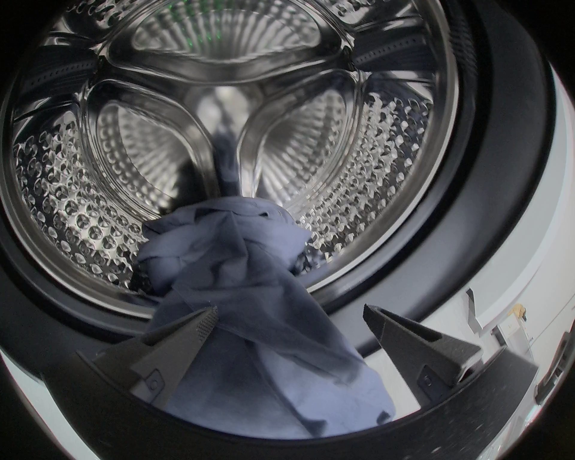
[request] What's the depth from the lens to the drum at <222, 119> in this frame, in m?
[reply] 0.191
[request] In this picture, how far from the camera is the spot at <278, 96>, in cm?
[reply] 19.4
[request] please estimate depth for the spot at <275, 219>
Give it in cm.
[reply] 22.7
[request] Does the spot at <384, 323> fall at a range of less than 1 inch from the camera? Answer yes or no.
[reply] no
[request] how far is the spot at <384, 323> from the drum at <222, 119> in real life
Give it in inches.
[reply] 11.5
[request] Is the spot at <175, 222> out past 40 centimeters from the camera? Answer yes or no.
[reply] no
